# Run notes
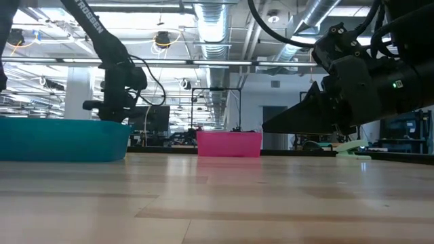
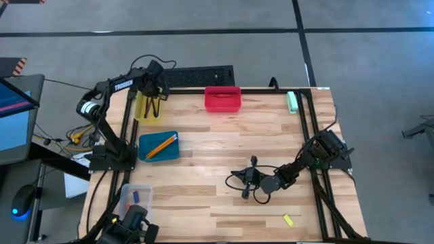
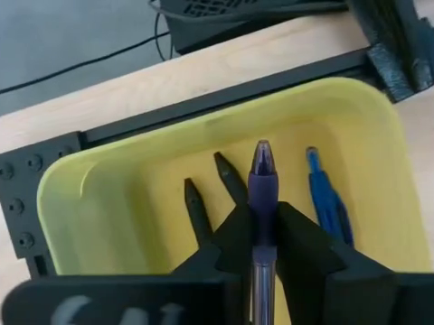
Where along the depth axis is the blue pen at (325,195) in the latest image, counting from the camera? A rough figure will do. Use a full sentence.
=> From the lens, the blue pen at (325,195) in the latest image is about 141 millimeters away.
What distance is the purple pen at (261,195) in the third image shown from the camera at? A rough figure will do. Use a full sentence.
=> Along the camera's viewing axis, the purple pen at (261,195) in the third image shown is 94 millimeters out.
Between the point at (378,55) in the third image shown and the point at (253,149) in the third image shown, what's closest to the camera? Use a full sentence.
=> For the point at (378,55) in the third image shown versus the point at (253,149) in the third image shown, closer to the camera is the point at (378,55) in the third image shown.
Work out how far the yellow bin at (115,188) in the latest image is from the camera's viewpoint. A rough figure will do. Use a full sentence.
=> In camera coordinates, the yellow bin at (115,188) in the latest image has a depth of 153 millimeters.
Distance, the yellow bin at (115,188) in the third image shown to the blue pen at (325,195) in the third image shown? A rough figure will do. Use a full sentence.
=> The actual distance between the yellow bin at (115,188) in the third image shown and the blue pen at (325,195) in the third image shown is close to 106 millimeters.
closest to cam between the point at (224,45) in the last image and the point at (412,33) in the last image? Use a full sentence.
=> Looking at the point at (224,45) in the last image and the point at (412,33) in the last image, the camera sits closer to the point at (412,33) in the last image.
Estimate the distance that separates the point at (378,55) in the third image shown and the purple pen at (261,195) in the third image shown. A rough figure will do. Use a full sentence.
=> The estimated distance from the purple pen at (261,195) in the third image shown to the point at (378,55) in the third image shown is 72 millimeters.
